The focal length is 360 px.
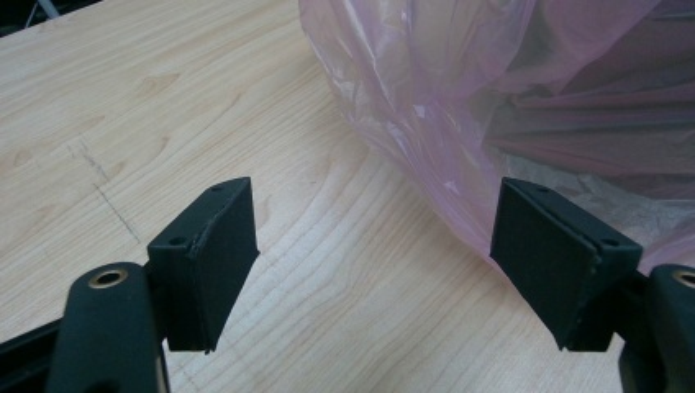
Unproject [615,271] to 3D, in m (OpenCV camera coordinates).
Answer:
(0.053, 0.015, 0.070)

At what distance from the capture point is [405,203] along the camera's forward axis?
212mm

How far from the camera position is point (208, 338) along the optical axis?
0.075 metres

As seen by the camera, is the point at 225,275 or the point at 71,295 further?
the point at 225,275

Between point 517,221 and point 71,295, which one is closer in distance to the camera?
point 71,295

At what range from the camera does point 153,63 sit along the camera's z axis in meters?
0.306

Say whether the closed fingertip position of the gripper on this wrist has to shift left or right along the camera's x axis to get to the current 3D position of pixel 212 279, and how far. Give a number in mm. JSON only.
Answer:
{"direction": "left", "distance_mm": 39}

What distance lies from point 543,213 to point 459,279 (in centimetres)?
10.7

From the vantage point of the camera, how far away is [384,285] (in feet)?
0.598

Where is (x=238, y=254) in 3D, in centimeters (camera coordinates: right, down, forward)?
(-2.8, 1.5, 9.3)

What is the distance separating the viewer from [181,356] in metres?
0.165

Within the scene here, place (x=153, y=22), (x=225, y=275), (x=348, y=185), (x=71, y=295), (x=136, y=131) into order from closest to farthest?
(x=71, y=295) < (x=225, y=275) < (x=348, y=185) < (x=136, y=131) < (x=153, y=22)

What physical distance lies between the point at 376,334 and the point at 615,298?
11.4 centimetres

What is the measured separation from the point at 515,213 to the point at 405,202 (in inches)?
4.66

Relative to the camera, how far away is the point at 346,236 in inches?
7.88

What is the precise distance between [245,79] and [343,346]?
0.221 m

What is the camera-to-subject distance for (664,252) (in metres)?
0.188

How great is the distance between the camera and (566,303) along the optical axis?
0.251 feet

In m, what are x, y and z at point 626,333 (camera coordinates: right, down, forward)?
(0.055, 0.027, 0.069)

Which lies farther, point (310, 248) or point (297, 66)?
point (297, 66)

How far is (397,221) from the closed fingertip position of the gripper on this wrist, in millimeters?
94

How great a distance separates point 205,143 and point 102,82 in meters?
0.126

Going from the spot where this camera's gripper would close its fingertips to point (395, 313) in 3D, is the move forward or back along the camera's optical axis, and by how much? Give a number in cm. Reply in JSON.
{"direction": "forward", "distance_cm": 6.0}

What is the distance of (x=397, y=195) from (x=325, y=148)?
0.061m

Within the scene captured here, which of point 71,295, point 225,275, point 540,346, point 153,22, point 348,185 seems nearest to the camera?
point 71,295

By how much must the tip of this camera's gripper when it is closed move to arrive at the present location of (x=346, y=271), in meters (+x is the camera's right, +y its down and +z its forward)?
(-0.010, 0.032, 0.074)

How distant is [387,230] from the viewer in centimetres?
20.2
